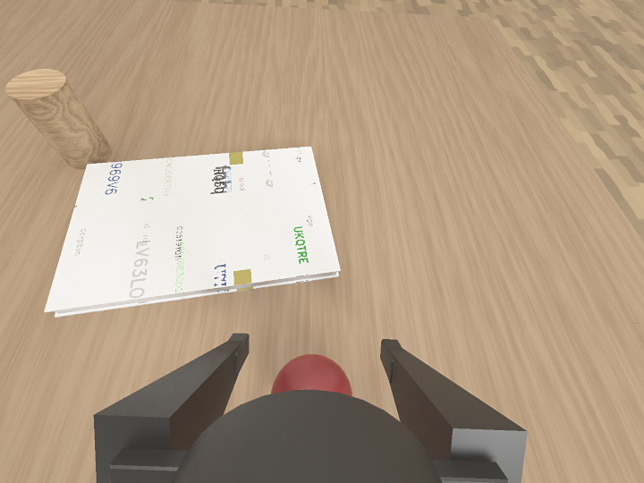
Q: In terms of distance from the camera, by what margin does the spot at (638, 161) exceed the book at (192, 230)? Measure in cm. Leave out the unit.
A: 104.4
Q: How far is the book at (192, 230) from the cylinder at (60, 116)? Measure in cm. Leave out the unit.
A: 11.7
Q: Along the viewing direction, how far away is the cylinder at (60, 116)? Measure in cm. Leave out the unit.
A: 20.9
